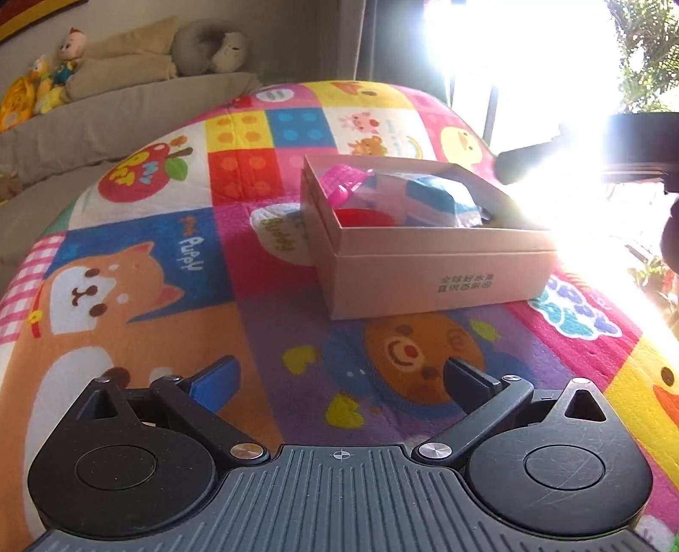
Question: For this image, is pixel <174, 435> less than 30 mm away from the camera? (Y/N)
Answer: N.

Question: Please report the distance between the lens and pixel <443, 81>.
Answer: 132.0 cm.

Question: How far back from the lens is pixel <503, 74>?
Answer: 209.9 cm.

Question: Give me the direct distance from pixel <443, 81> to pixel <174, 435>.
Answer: 170.8 cm.

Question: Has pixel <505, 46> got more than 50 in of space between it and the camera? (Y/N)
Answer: Y.

